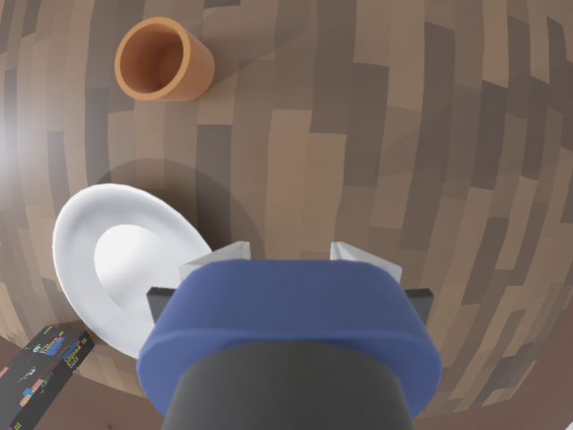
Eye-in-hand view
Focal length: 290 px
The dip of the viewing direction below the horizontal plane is 72°.
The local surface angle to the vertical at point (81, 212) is 60°.
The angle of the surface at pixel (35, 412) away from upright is 0°.
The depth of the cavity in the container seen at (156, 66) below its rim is 2 inches.
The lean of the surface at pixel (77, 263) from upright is 61°.
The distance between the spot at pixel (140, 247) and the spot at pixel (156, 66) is 5 inches.
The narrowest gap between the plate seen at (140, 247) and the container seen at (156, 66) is 2 inches.
